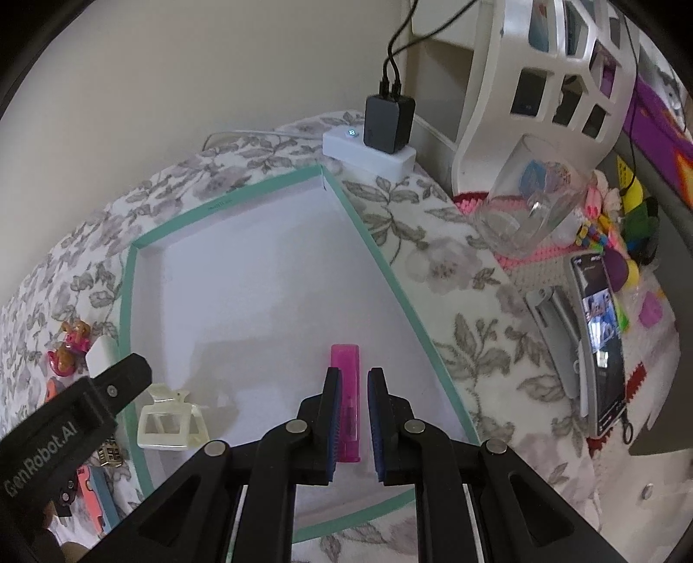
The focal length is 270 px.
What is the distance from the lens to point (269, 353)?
192 millimetres

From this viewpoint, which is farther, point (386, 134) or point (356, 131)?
point (356, 131)

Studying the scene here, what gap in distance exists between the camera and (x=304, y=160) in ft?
1.01

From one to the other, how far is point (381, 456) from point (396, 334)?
0.13 m

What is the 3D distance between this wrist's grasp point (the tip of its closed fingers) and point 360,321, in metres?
0.08

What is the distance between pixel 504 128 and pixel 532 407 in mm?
288

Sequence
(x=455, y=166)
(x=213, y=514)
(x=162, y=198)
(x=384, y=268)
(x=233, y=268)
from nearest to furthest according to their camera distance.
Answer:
1. (x=213, y=514)
2. (x=384, y=268)
3. (x=233, y=268)
4. (x=455, y=166)
5. (x=162, y=198)

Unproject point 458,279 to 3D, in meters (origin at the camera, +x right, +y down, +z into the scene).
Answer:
(0.096, -0.023, 0.223)

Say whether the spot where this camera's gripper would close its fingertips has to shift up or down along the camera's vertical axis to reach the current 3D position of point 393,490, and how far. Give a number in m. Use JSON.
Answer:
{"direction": "down", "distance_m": 0.087}

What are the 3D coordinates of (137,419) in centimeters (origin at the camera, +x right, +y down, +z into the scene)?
(-17.0, 9.0, 14.7)

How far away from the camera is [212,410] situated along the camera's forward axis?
0.17 meters

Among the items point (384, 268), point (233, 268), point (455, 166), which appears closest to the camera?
point (384, 268)

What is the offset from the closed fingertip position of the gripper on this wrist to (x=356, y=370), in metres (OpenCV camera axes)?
(0.003, 0.008, 0.048)

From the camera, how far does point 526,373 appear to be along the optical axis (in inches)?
7.17

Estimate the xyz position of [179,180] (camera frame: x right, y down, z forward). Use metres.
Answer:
(-0.260, -0.188, 0.308)

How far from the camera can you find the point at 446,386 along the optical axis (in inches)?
6.25

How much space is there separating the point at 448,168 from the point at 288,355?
0.37m

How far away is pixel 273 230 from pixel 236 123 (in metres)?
0.29

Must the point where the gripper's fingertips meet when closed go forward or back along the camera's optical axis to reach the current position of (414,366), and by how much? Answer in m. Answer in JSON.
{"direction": "forward", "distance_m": 0.057}

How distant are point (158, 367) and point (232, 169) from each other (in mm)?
271

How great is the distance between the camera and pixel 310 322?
8.00 inches

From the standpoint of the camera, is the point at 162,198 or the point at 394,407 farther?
the point at 162,198

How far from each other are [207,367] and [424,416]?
16.8cm

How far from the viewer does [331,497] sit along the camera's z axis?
14.5 centimetres

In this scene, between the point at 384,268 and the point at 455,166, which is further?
the point at 455,166

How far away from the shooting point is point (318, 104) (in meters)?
0.38

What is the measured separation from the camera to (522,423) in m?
0.16
